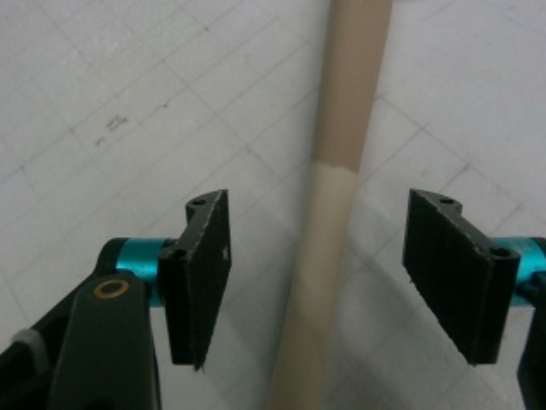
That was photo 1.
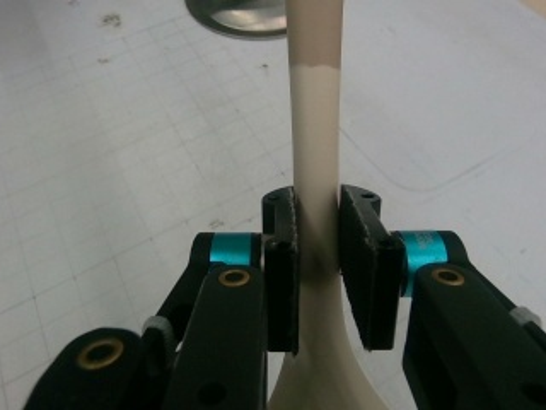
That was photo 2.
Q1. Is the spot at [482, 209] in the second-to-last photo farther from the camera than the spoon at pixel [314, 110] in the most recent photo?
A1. Yes

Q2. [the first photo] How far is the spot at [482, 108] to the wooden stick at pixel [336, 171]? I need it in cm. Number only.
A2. 5.6

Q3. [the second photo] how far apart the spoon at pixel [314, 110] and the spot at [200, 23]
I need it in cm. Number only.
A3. 28.8

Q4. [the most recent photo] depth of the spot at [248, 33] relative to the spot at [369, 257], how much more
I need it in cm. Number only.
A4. 24.5

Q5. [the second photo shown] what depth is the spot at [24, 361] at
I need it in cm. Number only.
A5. 19.8

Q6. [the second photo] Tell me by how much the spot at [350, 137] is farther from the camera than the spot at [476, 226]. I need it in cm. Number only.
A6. 3.7

